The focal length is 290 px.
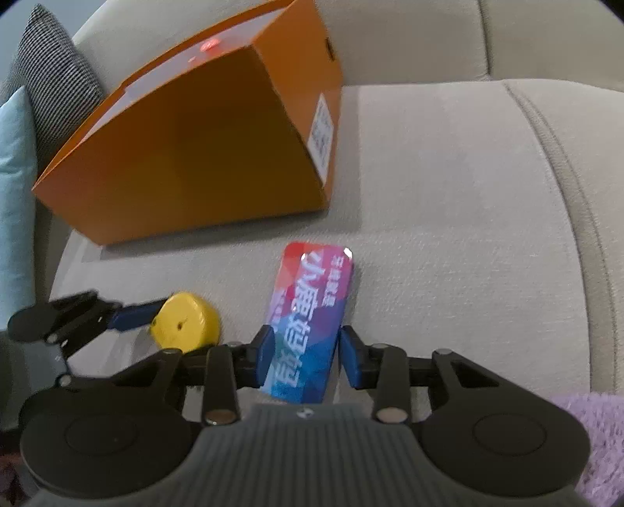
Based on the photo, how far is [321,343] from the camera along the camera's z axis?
0.134 metres

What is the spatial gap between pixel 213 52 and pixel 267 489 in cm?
35.4

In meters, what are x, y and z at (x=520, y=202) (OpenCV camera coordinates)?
(0.139, -0.042, 0.160)

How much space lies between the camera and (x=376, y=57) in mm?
245

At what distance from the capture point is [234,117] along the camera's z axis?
0.140 meters

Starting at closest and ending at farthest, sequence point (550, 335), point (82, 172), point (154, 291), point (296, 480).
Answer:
point (296, 480) < point (550, 335) < point (82, 172) < point (154, 291)

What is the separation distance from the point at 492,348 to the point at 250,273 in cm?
17.4

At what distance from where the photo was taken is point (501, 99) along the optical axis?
194 mm

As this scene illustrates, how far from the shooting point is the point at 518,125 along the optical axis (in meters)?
0.179

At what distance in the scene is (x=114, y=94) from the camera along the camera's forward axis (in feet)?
0.926

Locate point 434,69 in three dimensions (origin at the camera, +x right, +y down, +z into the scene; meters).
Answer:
(0.123, -0.205, 0.235)

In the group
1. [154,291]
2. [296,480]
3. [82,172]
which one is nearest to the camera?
[296,480]

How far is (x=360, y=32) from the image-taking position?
8.79 inches

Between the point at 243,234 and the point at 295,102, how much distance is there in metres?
0.118

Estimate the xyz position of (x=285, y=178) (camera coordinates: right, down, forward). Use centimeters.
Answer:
(-2.1, -5.6, 18.2)

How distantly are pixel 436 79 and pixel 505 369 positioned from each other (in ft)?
0.918

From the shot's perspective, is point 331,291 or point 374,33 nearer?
point 331,291

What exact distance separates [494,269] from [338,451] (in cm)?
15.4

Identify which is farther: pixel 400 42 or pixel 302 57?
pixel 400 42

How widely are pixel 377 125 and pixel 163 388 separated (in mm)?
244

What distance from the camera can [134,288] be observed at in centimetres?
26.6

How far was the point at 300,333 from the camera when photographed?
0.449 feet
